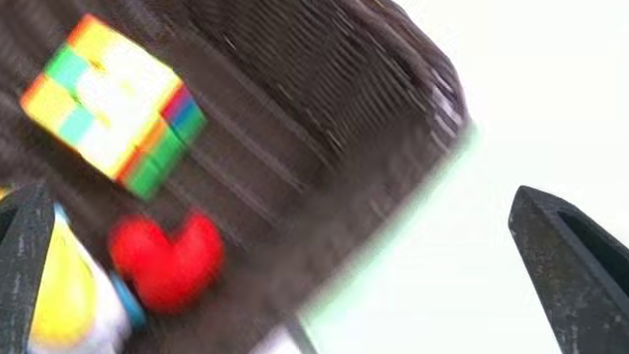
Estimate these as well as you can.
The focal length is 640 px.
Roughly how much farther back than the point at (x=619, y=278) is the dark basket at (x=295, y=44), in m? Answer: about 0.217 m
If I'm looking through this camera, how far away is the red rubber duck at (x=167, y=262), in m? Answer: about 0.292 m
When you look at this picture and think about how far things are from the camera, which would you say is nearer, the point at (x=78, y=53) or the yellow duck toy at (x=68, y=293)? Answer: the yellow duck toy at (x=68, y=293)
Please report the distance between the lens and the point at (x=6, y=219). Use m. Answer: about 0.102 m
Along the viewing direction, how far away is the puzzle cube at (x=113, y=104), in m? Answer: about 0.300 m
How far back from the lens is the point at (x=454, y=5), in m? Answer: about 0.388 m
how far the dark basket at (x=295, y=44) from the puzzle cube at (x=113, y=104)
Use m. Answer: about 0.094 m
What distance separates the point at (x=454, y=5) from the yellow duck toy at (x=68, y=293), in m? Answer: about 0.269 m
